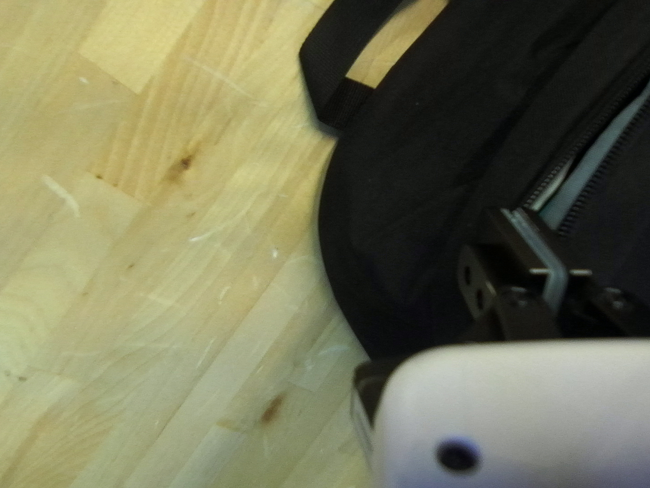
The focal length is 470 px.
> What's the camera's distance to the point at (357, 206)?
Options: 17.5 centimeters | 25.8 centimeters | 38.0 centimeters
25.8 centimeters
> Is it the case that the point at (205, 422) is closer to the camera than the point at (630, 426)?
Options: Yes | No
No
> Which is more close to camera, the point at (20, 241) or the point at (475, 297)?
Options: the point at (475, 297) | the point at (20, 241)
the point at (475, 297)
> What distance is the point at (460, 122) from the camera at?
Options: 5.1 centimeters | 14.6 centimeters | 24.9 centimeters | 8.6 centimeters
24.9 centimeters
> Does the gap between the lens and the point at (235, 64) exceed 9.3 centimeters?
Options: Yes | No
Yes
